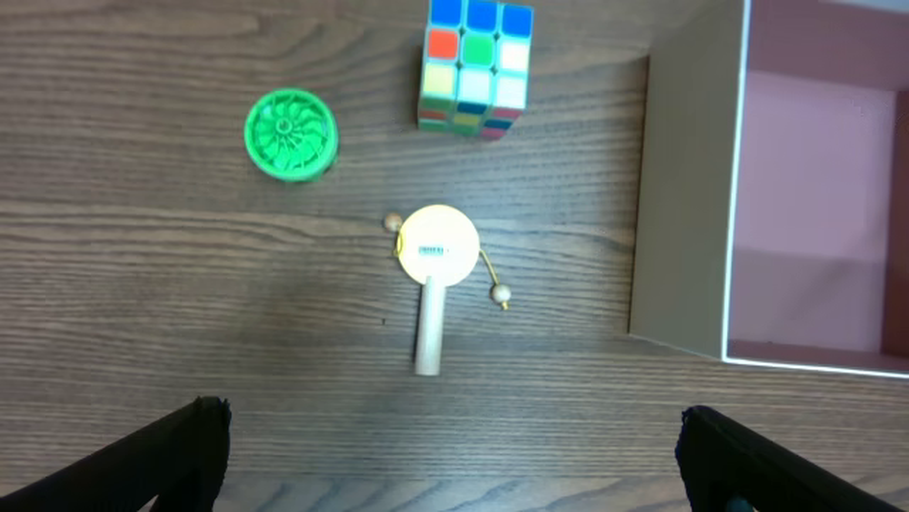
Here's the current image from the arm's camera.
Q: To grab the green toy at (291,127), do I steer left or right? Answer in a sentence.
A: The side of the gripper that the green toy at (291,127) is on is the left.
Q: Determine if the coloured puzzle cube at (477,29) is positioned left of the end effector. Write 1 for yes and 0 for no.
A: 0
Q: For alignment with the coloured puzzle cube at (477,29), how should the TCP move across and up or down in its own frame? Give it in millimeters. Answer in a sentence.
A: The sideways and vertical offset from the gripper's axis to the coloured puzzle cube at (477,29) is 12 millimeters right and 73 millimeters up.
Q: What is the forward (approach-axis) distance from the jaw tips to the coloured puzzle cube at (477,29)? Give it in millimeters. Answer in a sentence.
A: Ignoring sideways offset, the coloured puzzle cube at (477,29) is ahead of the fingertips along the approach axis by 197 millimeters.
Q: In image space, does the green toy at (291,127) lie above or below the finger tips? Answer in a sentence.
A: In the photo, the green toy at (291,127) is above the finger tips.
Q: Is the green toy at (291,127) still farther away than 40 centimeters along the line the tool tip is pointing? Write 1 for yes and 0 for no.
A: 0
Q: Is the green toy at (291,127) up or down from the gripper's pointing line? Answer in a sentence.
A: In the gripper's own frame, the vertical direction toward the green toy at (291,127) is up.
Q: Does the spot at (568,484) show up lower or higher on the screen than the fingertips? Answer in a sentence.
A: The spot at (568,484) is lower in the photo.
